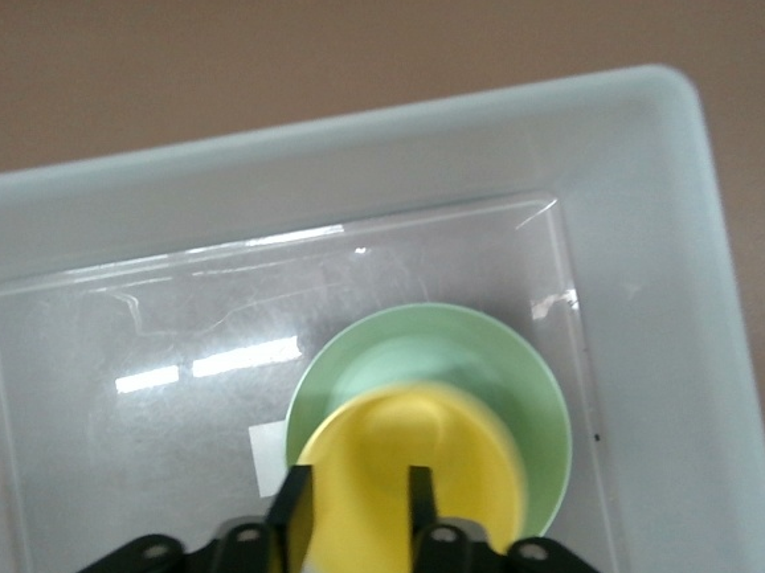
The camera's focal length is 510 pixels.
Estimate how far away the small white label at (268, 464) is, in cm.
25.2
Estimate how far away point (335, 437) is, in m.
0.193
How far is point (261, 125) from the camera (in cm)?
26.3
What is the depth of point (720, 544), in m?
0.186
